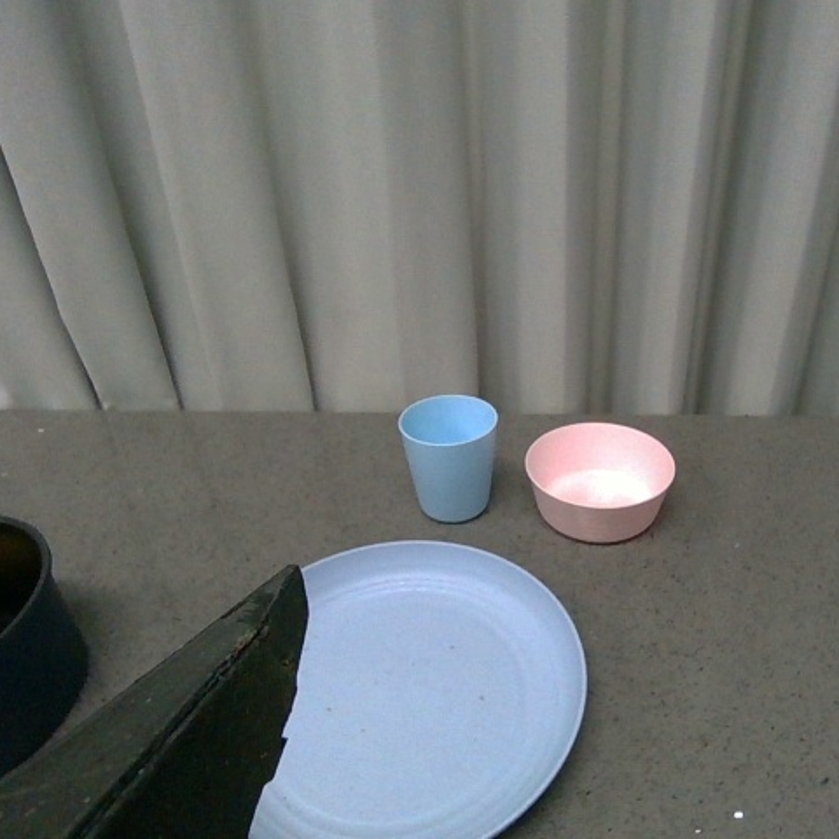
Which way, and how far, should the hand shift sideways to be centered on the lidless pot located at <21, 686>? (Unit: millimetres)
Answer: left 277
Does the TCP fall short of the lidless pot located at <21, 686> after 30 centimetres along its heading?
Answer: no
